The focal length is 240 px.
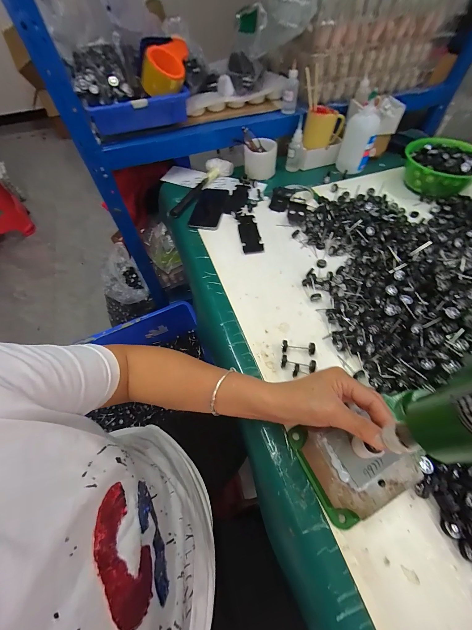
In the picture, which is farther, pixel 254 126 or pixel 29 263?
pixel 29 263

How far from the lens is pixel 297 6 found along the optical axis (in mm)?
582

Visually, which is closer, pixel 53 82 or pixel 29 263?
pixel 53 82

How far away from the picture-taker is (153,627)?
7.52 inches

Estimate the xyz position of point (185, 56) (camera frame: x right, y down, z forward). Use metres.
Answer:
(-0.131, -0.666, 0.628)

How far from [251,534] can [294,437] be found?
0.877 feet

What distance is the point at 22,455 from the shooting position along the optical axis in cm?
17.6

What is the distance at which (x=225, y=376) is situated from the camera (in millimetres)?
305

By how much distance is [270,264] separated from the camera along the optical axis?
51.7 cm

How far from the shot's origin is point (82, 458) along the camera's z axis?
0.697 ft

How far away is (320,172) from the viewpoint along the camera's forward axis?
28.95 inches

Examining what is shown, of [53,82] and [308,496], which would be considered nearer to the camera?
[308,496]

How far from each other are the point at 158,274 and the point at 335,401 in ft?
2.985

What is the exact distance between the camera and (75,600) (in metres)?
0.157

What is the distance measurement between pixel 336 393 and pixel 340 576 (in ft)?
0.655

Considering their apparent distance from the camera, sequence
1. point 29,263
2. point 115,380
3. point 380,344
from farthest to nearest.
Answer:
1. point 29,263
2. point 380,344
3. point 115,380

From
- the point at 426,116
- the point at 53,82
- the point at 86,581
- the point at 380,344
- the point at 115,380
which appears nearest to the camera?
the point at 86,581

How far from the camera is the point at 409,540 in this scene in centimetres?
28.0

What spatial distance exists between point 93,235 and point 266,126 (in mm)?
1503

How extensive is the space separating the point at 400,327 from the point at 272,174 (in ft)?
1.799

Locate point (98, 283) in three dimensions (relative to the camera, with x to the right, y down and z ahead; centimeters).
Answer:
(-89.1, -20.0, 157.2)

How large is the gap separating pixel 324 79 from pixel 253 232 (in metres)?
0.521

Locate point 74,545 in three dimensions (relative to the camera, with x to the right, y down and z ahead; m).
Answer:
(-0.115, 0.163, 0.173)
